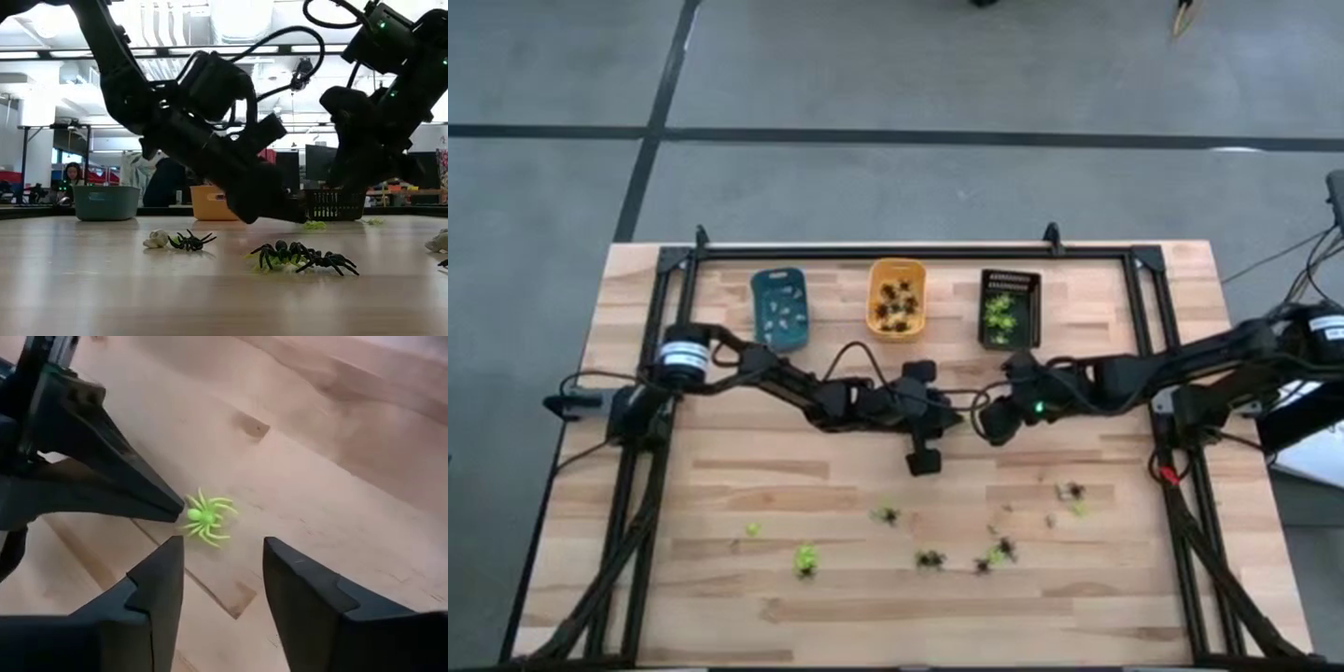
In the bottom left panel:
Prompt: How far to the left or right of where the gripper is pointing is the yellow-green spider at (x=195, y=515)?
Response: left: 13 mm

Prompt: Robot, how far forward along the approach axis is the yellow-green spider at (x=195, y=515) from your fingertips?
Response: about 52 mm

